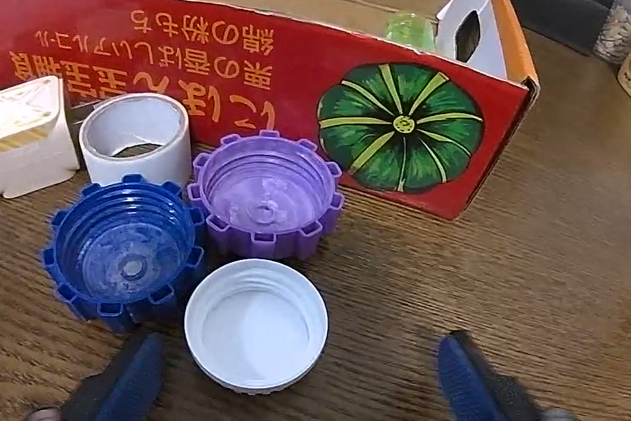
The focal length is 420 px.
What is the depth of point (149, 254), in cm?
13.7
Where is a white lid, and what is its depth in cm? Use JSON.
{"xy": [256, 318], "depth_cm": 11.6}
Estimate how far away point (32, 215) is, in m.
0.146
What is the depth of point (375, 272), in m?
0.150
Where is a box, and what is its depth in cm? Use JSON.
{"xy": [274, 28], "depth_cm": 12.7}
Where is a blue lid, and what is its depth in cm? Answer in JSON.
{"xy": [123, 256], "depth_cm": 13.4}
